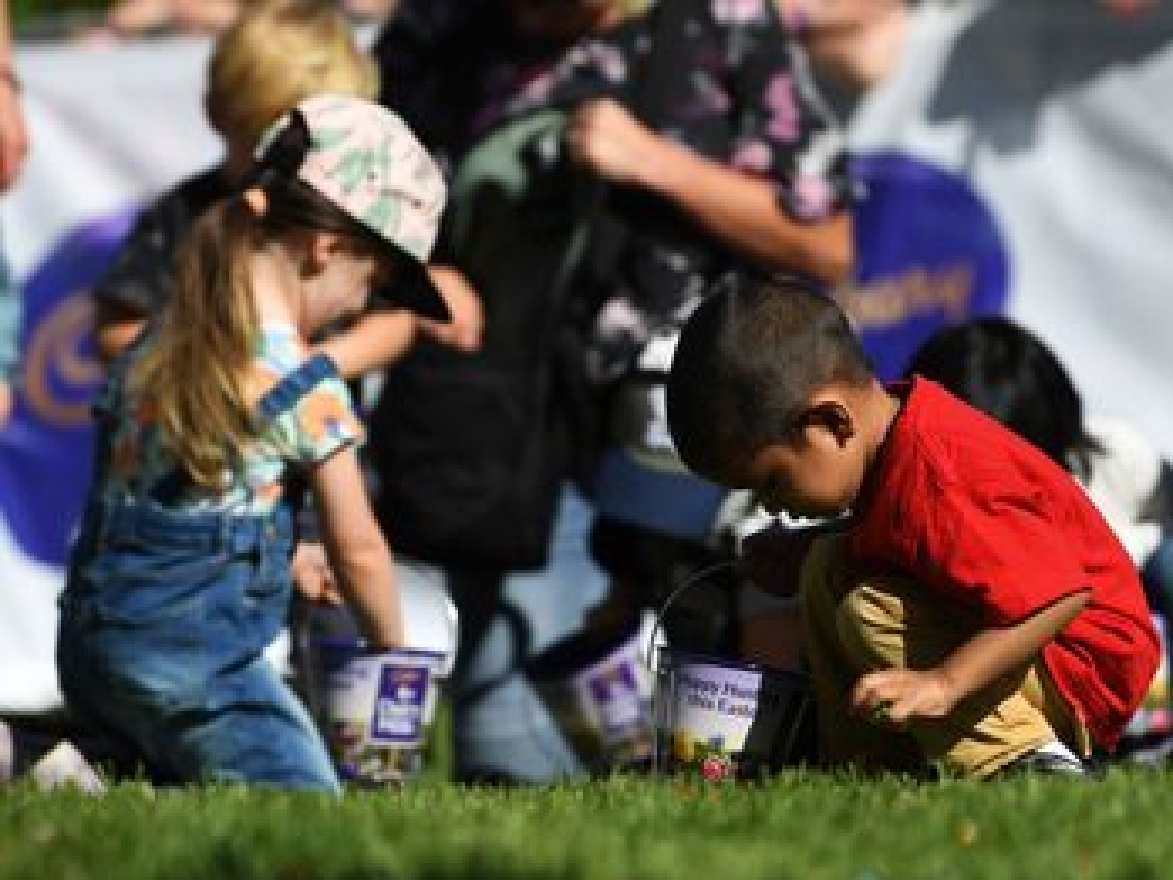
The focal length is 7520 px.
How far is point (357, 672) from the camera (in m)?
13.031
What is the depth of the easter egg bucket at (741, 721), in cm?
1096.9
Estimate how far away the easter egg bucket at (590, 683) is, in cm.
1478.1
